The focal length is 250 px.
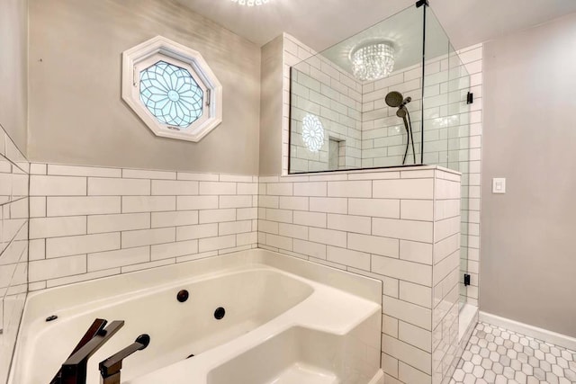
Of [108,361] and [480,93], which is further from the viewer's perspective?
[480,93]

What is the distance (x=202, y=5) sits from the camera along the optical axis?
1620mm

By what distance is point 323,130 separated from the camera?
2121 millimetres

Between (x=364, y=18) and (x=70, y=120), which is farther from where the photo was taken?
(x=364, y=18)

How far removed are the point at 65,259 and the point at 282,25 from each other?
200cm

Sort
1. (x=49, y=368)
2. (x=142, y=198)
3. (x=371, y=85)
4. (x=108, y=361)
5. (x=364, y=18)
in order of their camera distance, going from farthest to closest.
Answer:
(x=371, y=85)
(x=364, y=18)
(x=142, y=198)
(x=49, y=368)
(x=108, y=361)

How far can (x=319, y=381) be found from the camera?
100 cm

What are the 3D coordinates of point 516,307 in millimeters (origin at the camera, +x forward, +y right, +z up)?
(1780, 1655, -835)

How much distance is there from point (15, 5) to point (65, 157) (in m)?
0.63

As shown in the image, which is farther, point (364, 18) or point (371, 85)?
point (371, 85)

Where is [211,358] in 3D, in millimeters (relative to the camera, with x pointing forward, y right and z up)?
(834, -259, -566)

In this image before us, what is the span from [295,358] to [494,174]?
1935mm

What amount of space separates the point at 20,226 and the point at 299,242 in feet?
4.54

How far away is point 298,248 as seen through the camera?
5.75 feet

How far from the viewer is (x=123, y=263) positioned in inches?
55.5

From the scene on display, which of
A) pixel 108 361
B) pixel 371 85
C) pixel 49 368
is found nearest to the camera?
pixel 108 361

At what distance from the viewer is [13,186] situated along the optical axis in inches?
30.1

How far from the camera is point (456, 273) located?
148 cm

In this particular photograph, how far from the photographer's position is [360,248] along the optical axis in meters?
1.41

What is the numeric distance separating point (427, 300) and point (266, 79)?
6.17ft

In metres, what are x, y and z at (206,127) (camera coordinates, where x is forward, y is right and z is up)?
(1.72, -0.57, 0.46)

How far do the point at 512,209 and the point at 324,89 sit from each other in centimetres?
171

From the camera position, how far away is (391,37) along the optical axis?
1.67 meters
